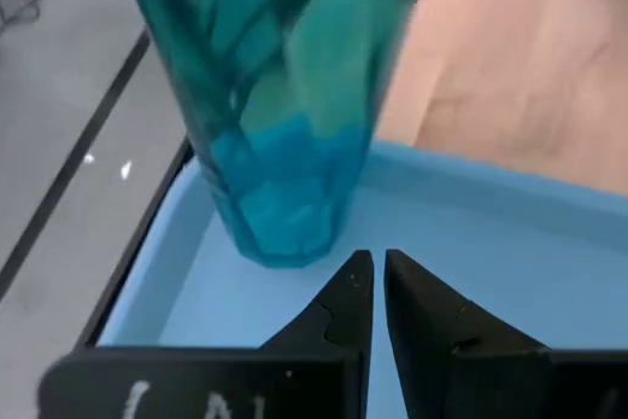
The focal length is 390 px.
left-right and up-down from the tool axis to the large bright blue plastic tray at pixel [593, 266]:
Right: 11.1 cm and down: 3.7 cm
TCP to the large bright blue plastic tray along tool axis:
7.1 cm
